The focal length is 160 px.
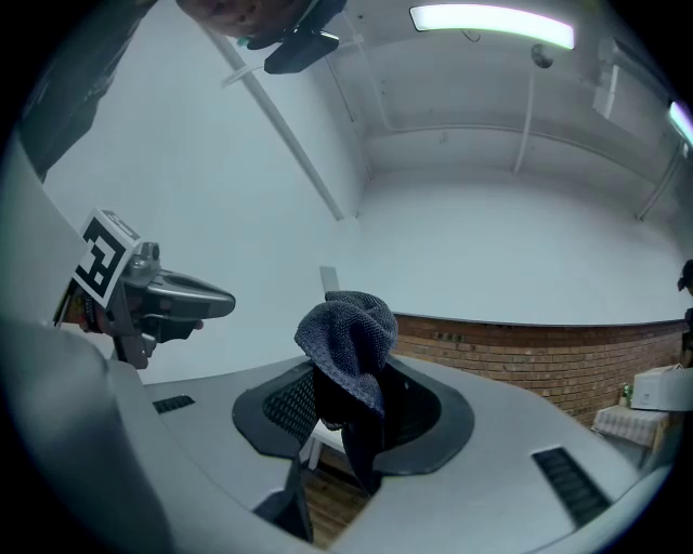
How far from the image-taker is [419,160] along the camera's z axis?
157.8cm

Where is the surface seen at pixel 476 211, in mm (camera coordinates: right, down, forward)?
(1109, -545, 1158)

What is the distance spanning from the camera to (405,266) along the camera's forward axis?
1224 mm

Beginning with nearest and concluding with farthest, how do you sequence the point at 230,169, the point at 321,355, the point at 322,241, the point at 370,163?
the point at 321,355, the point at 230,169, the point at 322,241, the point at 370,163

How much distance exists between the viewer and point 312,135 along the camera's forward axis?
36.64 inches

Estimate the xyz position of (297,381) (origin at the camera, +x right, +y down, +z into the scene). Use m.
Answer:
(-0.026, 0.053, 0.071)

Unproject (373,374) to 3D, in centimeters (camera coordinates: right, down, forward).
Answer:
(1.4, 5.8, 8.5)

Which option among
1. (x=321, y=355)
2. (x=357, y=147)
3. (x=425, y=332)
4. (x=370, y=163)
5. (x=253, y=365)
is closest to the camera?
(x=321, y=355)

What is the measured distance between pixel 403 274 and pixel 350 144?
1.376 m

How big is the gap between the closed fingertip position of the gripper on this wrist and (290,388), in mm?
45

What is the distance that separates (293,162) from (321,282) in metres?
0.892

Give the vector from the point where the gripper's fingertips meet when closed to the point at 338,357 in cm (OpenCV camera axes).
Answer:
(0.1, -0.7, -2.3)

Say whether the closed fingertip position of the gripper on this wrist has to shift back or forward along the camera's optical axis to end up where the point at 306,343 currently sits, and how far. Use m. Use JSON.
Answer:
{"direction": "back", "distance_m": 0.023}

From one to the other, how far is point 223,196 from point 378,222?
1.269 meters

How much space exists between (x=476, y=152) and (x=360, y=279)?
6.078 ft

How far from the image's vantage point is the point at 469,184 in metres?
1.296

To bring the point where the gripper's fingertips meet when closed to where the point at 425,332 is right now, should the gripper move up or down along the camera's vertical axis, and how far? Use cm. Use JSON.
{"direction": "down", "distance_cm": 37.7}

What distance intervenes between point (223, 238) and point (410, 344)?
1.305m

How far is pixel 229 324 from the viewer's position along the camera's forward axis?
2.113 feet

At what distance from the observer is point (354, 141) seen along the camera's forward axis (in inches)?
57.49

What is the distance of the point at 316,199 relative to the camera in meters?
1.165

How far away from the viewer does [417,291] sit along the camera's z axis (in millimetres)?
1107

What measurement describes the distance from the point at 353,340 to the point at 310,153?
1244mm

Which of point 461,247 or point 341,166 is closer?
point 461,247

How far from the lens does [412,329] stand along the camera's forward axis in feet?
3.758

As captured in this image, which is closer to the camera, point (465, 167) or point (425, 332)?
point (425, 332)
